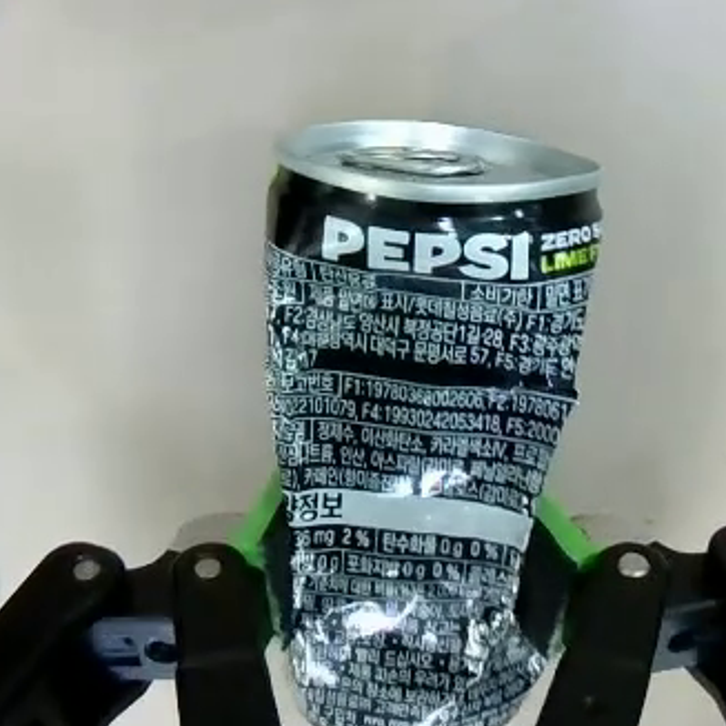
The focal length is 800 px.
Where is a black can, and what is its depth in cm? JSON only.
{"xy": [434, 249], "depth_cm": 10.3}
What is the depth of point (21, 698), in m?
0.081
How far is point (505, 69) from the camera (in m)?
0.145
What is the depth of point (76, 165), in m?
0.164
